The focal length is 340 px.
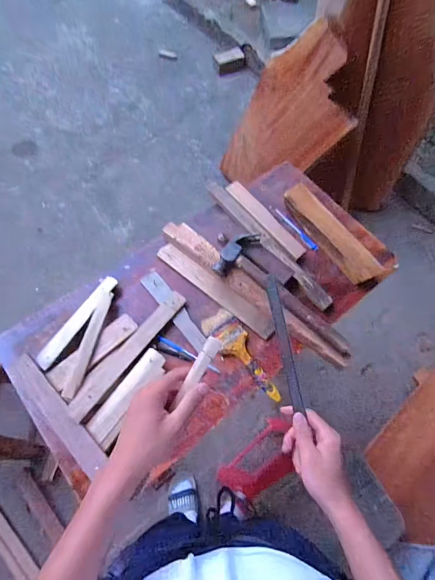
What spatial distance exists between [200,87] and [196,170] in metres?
0.845

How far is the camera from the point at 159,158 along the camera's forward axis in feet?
6.883

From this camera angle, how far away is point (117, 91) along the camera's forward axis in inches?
93.08

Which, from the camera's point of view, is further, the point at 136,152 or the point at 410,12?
the point at 136,152

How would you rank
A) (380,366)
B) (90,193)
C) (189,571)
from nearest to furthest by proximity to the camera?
(189,571), (380,366), (90,193)

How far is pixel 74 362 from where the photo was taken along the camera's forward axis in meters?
0.640

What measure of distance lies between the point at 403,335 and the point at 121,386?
1719mm

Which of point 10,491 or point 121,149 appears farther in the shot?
point 121,149

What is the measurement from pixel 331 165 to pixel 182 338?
146.3 centimetres

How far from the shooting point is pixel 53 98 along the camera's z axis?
231.5 cm

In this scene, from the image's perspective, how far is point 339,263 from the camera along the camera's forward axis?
0.785m

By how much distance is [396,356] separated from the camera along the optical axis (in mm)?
1695

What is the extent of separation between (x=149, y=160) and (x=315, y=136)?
1.007m

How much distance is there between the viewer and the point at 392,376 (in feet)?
5.441

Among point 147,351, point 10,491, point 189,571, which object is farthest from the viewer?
point 10,491

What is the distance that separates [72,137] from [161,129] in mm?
554

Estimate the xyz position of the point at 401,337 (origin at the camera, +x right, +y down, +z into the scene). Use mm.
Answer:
(986, 253, 1836)

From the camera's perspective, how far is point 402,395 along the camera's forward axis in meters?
1.655

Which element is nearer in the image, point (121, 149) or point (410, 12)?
point (410, 12)

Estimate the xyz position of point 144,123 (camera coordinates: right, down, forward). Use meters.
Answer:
(-0.473, -1.085, 2.229)

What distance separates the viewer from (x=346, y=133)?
1513 millimetres

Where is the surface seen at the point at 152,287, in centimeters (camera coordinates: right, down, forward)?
(-14.0, -0.5, 73.2)

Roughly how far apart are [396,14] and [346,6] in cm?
27.5
